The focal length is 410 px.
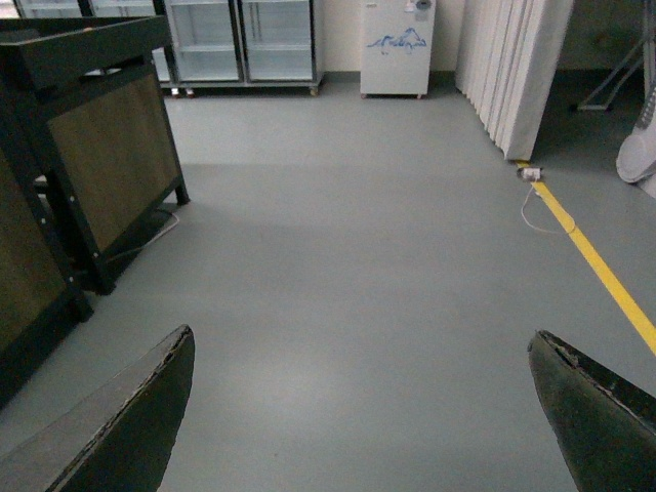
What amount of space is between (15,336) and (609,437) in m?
1.167

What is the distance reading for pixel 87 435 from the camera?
0.064 m

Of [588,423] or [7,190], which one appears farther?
[7,190]

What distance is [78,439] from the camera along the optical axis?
0.064 meters

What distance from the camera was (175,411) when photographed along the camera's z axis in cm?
8.8

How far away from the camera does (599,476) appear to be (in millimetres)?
78

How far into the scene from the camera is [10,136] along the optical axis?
2.980 ft

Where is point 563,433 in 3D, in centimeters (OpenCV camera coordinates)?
(5.0, 3.9, 8.7)

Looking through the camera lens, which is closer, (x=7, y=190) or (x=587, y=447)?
(x=587, y=447)

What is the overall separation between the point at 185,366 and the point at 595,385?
85 mm

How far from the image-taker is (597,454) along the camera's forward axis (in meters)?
0.078

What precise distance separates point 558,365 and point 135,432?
0.284ft

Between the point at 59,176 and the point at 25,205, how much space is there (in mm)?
124

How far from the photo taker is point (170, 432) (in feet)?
0.284

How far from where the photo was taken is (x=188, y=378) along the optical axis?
0.094 metres

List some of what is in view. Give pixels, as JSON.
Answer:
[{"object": "dark cabinet", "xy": [103, 153]}]

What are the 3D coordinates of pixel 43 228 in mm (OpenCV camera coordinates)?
(-704, -57, 1000)
